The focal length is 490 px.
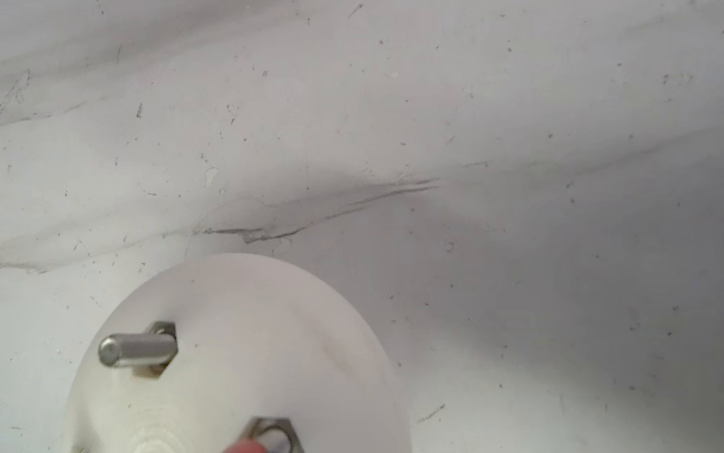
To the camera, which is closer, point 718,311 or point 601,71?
point 718,311

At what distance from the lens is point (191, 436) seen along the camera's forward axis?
117 millimetres

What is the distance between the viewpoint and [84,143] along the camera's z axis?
269mm

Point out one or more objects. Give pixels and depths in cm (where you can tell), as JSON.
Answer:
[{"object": "white dome", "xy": [324, 368], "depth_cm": 13.7}, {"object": "protruding screw", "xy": [277, 443]}]

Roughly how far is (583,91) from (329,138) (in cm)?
11.1

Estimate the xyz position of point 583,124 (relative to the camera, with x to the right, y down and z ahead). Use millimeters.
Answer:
(89, -42, 244)

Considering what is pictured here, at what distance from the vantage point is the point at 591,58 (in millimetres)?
249

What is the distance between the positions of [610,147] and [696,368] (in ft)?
0.275

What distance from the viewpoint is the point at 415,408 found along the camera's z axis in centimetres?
22.8

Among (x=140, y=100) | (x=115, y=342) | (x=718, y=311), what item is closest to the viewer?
(x=115, y=342)

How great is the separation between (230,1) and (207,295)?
20.2cm

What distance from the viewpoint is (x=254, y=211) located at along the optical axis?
251 millimetres

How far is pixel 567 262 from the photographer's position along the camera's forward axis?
0.768ft

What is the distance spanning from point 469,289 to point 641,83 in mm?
108

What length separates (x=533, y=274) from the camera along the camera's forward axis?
0.235 metres

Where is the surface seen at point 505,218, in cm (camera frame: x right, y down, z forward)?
(5.8, -0.4, 24.0)

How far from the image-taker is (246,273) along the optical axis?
0.155 m
